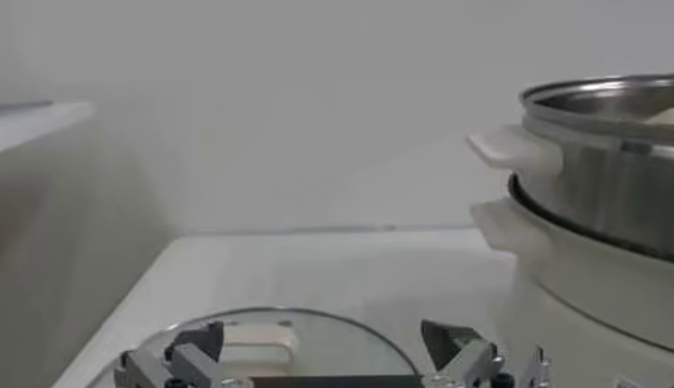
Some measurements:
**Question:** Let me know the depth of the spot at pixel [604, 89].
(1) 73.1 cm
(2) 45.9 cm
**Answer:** 2

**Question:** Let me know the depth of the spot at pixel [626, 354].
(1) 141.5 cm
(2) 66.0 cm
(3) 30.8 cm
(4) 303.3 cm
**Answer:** 3

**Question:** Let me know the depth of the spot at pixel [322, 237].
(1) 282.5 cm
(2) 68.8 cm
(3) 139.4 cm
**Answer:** 2

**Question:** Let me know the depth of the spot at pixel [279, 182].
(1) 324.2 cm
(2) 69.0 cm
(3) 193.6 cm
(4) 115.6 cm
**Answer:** 2

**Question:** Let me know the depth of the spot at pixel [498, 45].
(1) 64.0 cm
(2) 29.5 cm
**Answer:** 1

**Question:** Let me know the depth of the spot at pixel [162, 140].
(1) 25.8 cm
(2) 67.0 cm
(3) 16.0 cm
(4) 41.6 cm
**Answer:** 2

